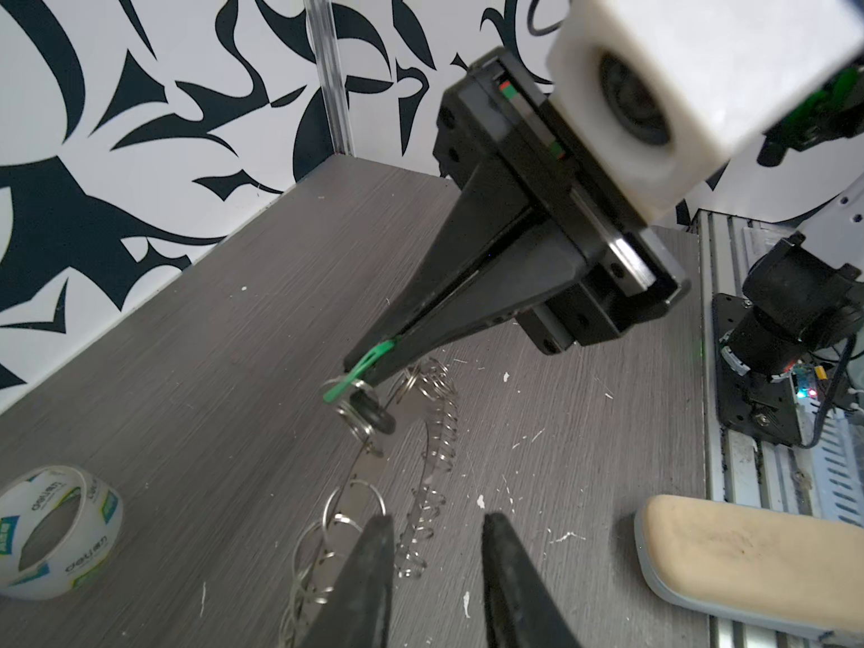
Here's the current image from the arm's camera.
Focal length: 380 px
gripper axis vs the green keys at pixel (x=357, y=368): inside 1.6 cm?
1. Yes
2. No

2

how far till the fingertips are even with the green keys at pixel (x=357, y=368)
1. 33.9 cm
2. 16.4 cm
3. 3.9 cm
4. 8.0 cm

3

